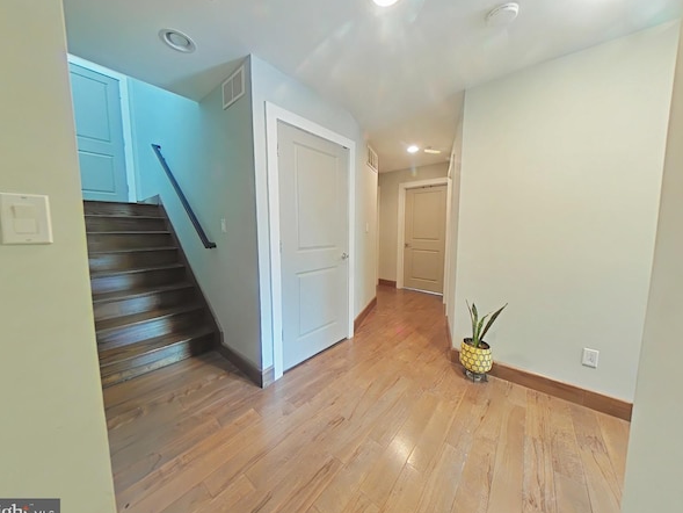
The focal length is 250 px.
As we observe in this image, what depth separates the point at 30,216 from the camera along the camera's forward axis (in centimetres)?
61

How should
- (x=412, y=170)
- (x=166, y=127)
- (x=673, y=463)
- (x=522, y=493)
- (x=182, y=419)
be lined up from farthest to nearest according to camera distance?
(x=412, y=170) → (x=166, y=127) → (x=182, y=419) → (x=522, y=493) → (x=673, y=463)

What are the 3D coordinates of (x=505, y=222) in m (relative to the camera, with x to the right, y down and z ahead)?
(1.20, -0.26, 1.83)

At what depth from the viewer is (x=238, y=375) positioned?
6.49 ft

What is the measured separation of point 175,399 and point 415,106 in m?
2.97

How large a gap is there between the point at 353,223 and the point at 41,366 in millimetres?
2175

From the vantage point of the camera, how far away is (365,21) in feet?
4.25

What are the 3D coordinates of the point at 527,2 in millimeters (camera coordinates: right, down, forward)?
(897, -1231, 1176)

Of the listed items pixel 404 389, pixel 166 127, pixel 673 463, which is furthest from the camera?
pixel 166 127

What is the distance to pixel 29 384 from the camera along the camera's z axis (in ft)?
2.07

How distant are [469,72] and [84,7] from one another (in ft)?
7.32

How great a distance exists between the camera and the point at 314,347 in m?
2.26

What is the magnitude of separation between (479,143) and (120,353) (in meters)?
3.19

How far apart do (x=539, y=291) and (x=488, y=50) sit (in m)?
1.60

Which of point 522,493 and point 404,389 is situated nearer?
point 522,493

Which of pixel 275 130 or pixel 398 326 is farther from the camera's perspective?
pixel 398 326

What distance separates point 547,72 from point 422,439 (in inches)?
93.8

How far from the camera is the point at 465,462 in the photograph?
1.27 metres

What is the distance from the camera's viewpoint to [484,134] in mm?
1863

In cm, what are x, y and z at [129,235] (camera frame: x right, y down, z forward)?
(-224, -24, 262)

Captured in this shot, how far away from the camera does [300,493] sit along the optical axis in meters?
1.13

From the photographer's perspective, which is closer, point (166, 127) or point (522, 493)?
point (522, 493)

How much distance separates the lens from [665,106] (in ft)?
4.34
